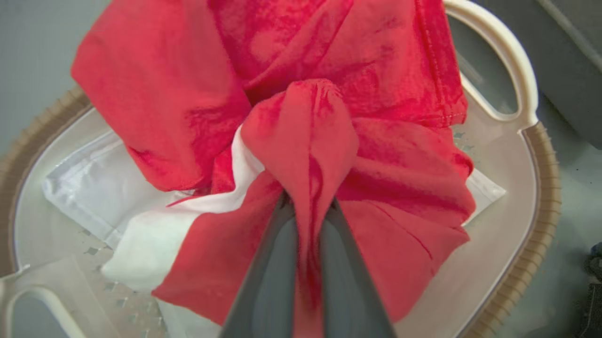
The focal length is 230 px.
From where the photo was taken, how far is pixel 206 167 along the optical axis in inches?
5.70

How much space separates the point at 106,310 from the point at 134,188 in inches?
2.98

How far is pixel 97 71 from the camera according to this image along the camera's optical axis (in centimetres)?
10.8

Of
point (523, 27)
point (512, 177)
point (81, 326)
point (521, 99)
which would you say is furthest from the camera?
point (523, 27)

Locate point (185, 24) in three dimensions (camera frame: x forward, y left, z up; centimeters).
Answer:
(10.9, 5.7, 6.6)

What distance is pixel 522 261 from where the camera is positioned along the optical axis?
128mm

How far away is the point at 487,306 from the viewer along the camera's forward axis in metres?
0.124

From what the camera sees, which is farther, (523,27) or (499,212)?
(523,27)

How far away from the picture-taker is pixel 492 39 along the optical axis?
0.439 ft

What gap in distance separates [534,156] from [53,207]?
0.981ft

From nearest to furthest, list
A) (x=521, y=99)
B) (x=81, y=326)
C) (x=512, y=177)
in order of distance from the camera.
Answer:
(x=81, y=326)
(x=521, y=99)
(x=512, y=177)

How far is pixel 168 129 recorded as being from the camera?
0.127 metres

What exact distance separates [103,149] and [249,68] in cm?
10.4

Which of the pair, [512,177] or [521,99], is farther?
[512,177]

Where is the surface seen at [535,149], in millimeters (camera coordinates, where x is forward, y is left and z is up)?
(146, -154, 7)

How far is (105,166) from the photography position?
0.141 meters

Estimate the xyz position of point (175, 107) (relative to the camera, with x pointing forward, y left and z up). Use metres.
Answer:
(0.118, 0.066, 0.027)

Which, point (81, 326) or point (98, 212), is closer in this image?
point (81, 326)

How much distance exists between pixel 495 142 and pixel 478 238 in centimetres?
7.1

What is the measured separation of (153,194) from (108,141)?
1.76 inches

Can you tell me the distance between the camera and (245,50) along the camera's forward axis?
0.128 metres

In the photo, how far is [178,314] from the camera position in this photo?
0.160m

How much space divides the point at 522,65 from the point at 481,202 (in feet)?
0.332
